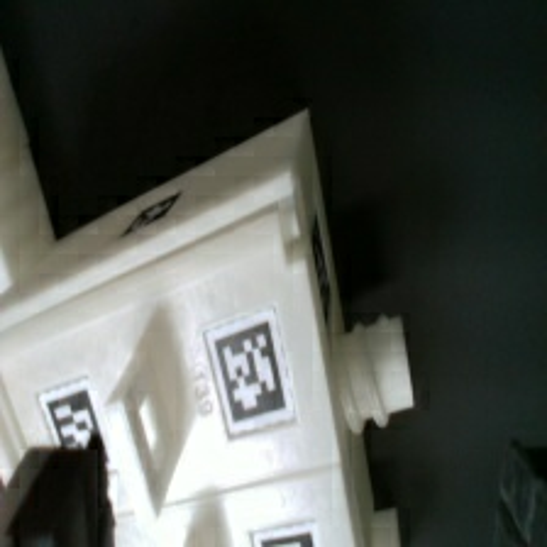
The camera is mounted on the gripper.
Does a 0.043 m opening suffice to grasp the square tag at (247, 355) across its width?
1. Yes
2. No
Answer:
1. Yes
